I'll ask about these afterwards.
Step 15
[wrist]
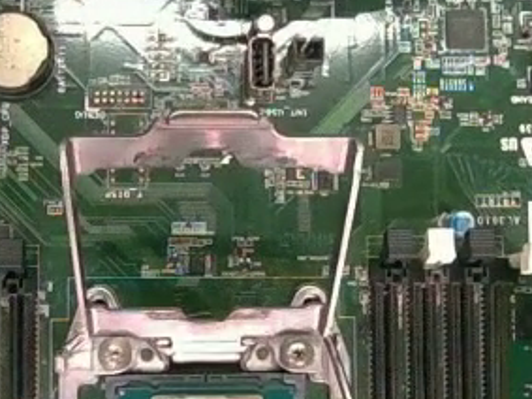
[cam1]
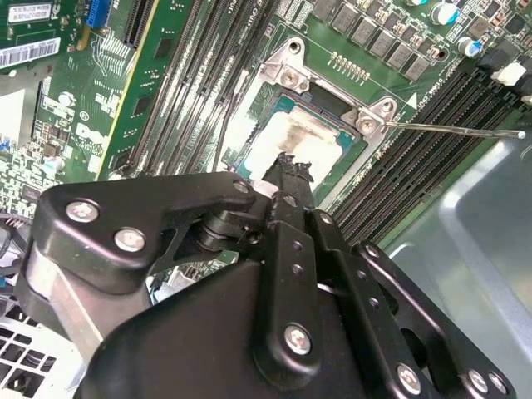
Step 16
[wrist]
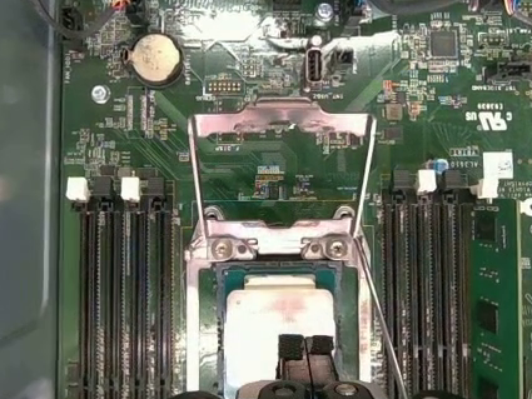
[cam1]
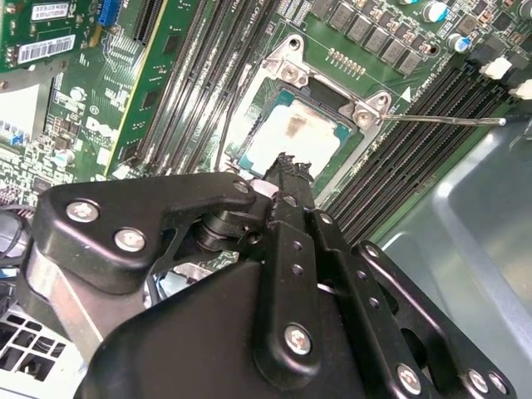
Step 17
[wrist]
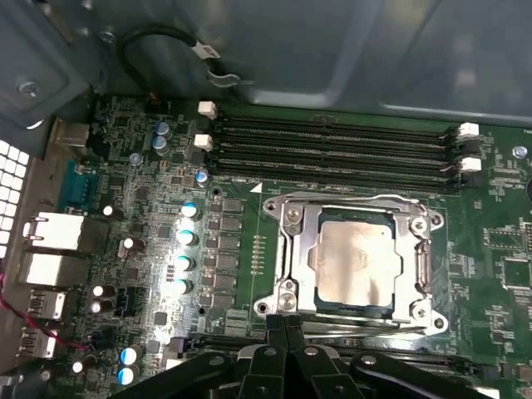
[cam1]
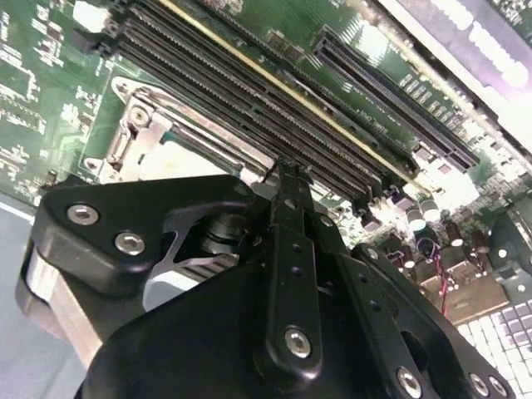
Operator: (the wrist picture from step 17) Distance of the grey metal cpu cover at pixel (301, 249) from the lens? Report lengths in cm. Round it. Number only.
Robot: 18
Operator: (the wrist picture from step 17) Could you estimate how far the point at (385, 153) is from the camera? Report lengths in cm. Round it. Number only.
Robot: 19
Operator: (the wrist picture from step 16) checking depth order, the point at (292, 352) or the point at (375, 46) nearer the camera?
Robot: point at (292, 352)
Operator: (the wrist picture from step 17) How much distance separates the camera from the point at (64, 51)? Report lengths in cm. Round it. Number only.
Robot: 13
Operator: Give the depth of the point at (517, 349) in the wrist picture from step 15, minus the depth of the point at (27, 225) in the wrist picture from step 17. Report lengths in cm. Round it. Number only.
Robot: 4
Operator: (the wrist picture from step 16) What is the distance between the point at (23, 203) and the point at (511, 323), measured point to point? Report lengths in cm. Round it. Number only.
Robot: 18
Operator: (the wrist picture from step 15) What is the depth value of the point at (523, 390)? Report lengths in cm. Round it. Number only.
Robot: 19
